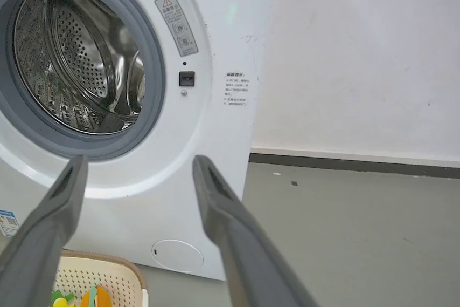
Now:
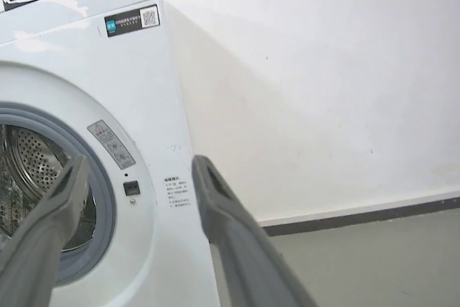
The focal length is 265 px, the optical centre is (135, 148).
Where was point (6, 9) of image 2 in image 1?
out of view
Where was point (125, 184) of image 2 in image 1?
[181, 73]
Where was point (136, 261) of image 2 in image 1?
[172, 153]
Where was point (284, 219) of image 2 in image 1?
[309, 152]
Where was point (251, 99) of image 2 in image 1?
[323, 16]
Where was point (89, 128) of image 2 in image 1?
[156, 1]
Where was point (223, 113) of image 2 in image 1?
[286, 27]
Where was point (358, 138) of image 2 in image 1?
[421, 86]
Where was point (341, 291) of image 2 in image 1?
[344, 224]
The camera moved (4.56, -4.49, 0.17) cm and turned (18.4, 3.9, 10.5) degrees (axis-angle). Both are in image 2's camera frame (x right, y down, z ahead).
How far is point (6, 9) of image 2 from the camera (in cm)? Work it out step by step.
In image 1: out of view, so can't triangulate
Depth ~ 34.9 cm
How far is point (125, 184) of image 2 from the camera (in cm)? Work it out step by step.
In image 1: (181, 73)
Lens distortion: small
Corrected for the turn = (181, 73) rotated by (-18.4, -3.9, -10.5) degrees = (155, 155)
Disparity in x = 155 - 125 = 30 px
Pixels from centre = 155 - 135 = 20 px
Depth = (focal length * move right - pixels from centre * move ahead) / disparity = (265 * 4.56 - 20 * 0.17) / 30 = (1208.4 - 3.4) / 30 = 1205 / 30 = 40.2 cm
